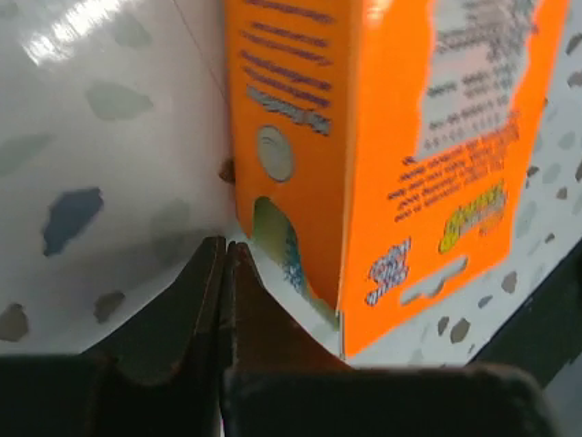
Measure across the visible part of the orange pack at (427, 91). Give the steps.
True size ≈ 7.7 cm
Endpoints: (230, 91), (545, 91)
Size in the image = 545 - 230 = 315 px
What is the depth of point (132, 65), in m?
0.12
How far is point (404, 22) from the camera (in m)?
0.09
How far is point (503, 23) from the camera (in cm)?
11.0
